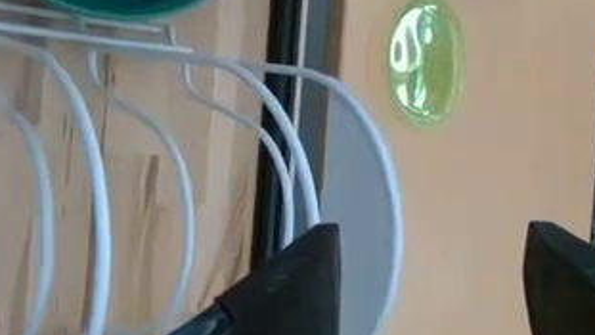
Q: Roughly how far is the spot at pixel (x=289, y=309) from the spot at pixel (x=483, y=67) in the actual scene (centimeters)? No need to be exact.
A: 78 centimeters.
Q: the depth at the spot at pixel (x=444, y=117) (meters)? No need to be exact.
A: 0.74 meters.
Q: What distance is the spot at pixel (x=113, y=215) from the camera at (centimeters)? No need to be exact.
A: 46 centimeters.
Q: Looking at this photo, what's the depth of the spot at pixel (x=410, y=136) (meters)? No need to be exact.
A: 0.70 meters.
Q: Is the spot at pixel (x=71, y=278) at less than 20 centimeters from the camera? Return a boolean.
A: False
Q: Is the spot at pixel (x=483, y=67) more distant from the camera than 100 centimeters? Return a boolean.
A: False
